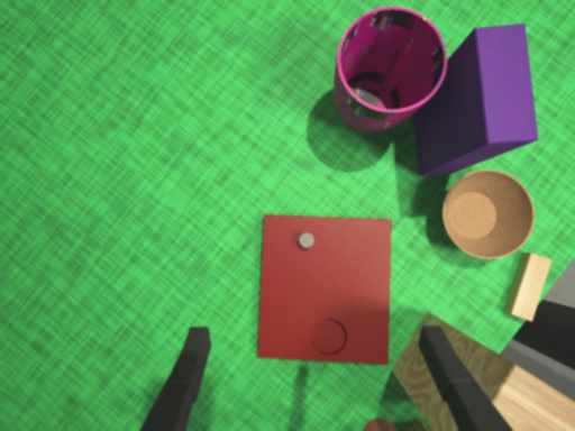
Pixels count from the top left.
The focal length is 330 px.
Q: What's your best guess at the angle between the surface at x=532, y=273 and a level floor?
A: 0°.
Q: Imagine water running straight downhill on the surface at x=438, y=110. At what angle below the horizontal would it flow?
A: 90°.
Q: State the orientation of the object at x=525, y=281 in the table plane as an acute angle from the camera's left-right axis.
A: 70°.
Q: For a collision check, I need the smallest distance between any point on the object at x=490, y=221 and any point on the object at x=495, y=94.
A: 5 mm.
